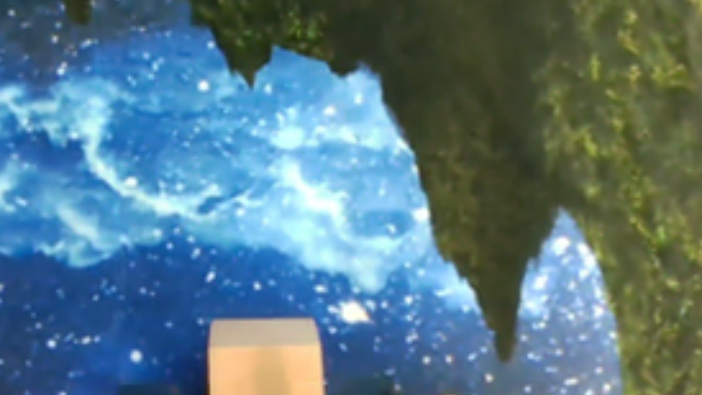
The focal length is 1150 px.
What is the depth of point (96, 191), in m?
0.326
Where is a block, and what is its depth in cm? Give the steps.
Location: (265, 370)
Endpoints: (208, 374), (324, 374)
Size in the image = 324 - 208 = 116 px
True size: about 3.0 cm
Distance from the camera = focal length * true size / size in the image = 1150 * 3.0 / 116 = 29.7 cm
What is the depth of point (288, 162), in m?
0.327
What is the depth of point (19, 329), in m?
0.327
